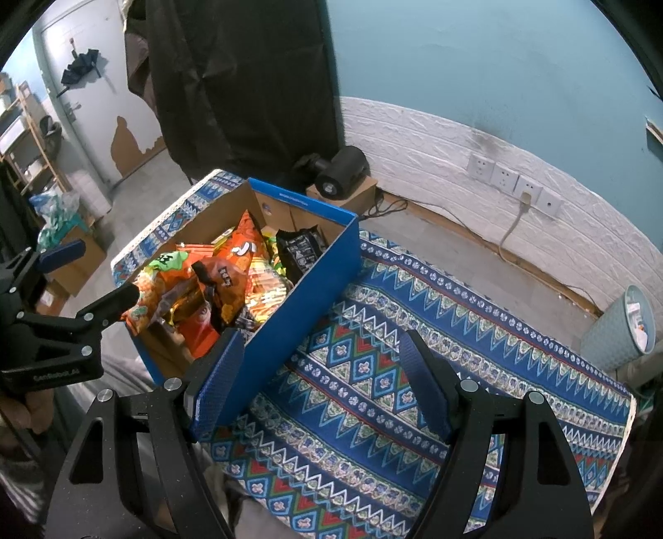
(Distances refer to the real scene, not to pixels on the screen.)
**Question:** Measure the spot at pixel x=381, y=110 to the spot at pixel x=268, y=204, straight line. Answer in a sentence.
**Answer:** It comes to 0.606 meters.

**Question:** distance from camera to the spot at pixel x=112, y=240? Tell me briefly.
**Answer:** Maybe 1.212 meters.

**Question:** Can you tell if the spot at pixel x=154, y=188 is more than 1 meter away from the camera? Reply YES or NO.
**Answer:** YES

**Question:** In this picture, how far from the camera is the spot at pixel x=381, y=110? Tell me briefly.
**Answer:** Somewhere near 0.738 meters.

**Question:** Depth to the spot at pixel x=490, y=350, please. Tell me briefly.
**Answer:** About 0.282 meters.

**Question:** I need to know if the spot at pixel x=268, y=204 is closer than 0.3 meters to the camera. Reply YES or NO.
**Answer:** NO

